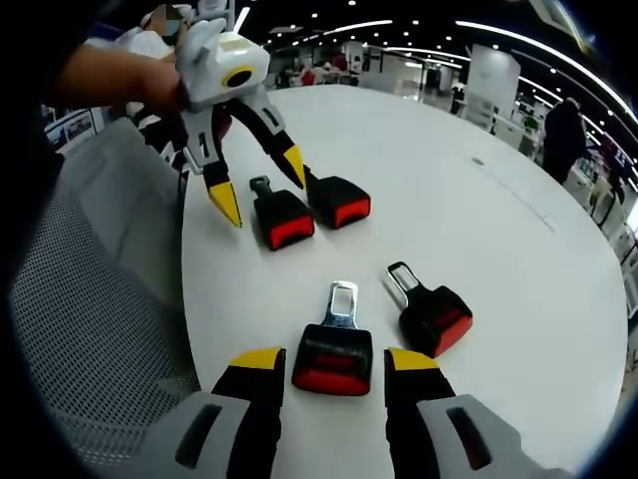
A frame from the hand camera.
Weighing pixel 222,130 against pixel 392,188 for camera distance, the nearer is pixel 222,130.
Looking at pixel 493,143 and pixel 422,359, the camera sits closer to pixel 422,359.
Seen from the camera, pixel 244,136 lies at a depth of 490 millimeters.
Pixel 358,385 is at a depth of 109 millimeters.
Looking through the camera, pixel 409,142 is about 427 millimeters away.
The Euclidean distance from pixel 422,359 to pixel 244,136 measures 580 millimeters.
The distance from pixel 409,142 to pixel 222,130 is 404 millimeters.
